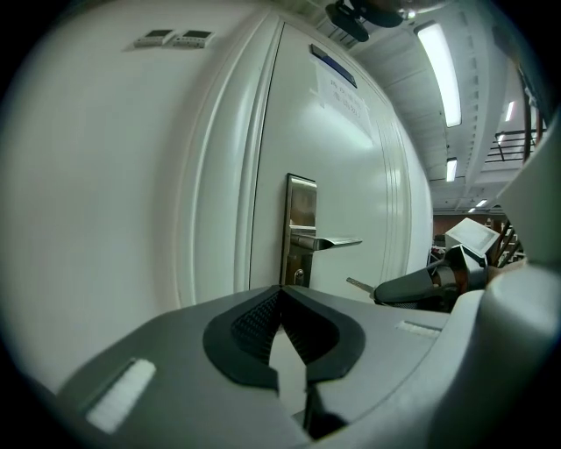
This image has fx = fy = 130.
<question>Could you work out the distance between the keyhole @ (298, 277) and the spot at pixel (291, 265) in m?</question>
<answer>0.033 metres.</answer>
<question>how much further is the spot at pixel (396, 205) than the keyhole @ (298, 277) from the cam
In m, please.</question>
<answer>0.286 metres.</answer>
<question>Camera-to-spot at pixel (168, 136) range in m?</question>
<answer>0.139 metres.</answer>
